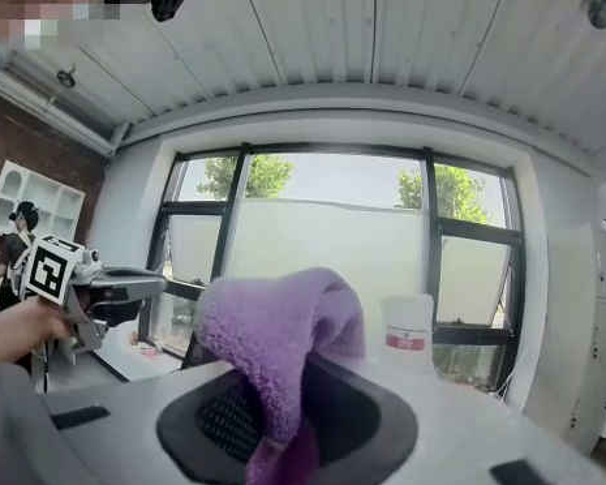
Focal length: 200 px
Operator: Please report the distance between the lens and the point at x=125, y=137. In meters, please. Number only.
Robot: 1.86
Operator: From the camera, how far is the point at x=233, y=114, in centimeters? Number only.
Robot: 161
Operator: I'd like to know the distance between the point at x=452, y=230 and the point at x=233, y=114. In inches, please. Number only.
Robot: 85
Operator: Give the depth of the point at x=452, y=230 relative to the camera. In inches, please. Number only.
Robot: 55
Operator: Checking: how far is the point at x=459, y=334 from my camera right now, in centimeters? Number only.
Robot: 127
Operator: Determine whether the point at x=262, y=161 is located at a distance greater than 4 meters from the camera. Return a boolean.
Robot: False
